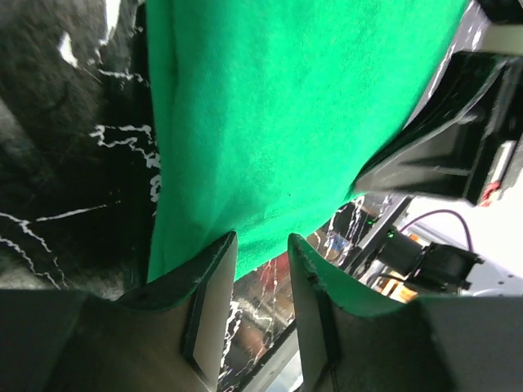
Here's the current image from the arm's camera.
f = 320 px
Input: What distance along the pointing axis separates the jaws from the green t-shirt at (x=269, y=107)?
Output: 0.027 metres
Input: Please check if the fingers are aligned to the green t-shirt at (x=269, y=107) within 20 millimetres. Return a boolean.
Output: false
